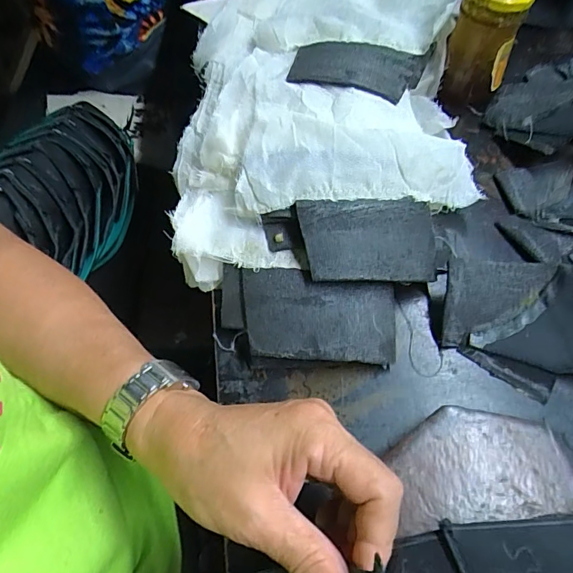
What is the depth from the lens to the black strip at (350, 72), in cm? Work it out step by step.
Edge pixels: (289, 70), (422, 75)
Real size parallel to the image plane ≈ 12.4 cm
Apparent size = √((422 − 289)² + (75 − 70)²) = 133 px
Focal length ≈ 430 px
Distance from the camera = focal length × real size ÷ apparent size = 430 × 12.4 ÷ 133 = 40.1 cm
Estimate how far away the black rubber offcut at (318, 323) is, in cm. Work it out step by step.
Edge pixels: (244, 310), (395, 321)
Real size parallel to the image plane ≈ 10.7 cm
Apparent size = √((395 − 244)² + (321 − 310)²) = 151 px
Distance from the camera = focal length × real size ÷ apparent size = 430 × 10.7 ÷ 151 = 30.5 cm
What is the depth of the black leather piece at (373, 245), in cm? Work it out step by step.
Edge pixels: (303, 241), (434, 239)
Real size parallel to the image plane ≈ 9.7 cm
Apparent size = √((434 − 303)² + (241 − 239)²) = 131 px
Distance from the camera = focal length × real size ÷ apparent size = 430 × 9.7 ÷ 131 = 31.8 cm
